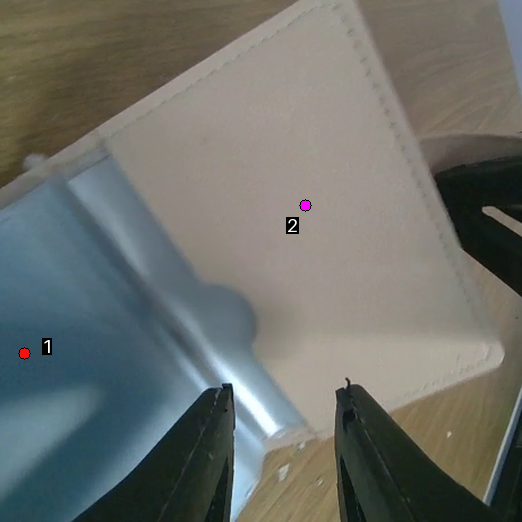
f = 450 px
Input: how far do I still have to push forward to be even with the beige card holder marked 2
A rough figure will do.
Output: 3 cm
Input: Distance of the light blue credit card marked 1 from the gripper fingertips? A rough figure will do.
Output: 6 cm
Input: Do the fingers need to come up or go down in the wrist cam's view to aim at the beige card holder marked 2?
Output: up
